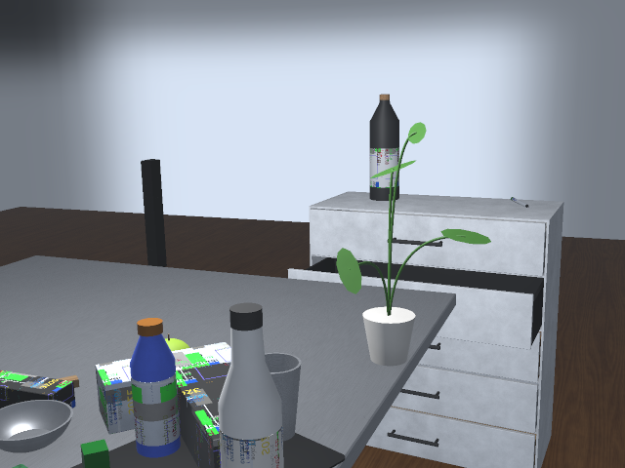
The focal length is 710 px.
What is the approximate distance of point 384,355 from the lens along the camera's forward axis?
1099mm

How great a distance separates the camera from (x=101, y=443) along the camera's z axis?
2.665ft

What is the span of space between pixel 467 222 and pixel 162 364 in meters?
1.20

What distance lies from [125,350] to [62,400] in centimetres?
24.0

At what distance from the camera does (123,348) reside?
1192 millimetres

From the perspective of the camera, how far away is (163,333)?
1260 millimetres

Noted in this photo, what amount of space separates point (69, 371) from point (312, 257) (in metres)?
1.07

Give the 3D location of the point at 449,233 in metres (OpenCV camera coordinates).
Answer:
(0.202, -0.001, 1.053)

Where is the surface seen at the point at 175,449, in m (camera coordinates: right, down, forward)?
(-0.166, 0.261, 0.846)

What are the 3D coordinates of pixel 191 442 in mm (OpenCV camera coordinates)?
(-142, 246, 828)

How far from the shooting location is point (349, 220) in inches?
78.47

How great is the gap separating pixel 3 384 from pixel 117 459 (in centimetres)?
24.3

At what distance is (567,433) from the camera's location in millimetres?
2191

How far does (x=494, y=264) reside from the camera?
1841 mm

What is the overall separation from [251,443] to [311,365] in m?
0.47

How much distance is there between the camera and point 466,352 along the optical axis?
1.92 meters

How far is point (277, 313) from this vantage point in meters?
1.36
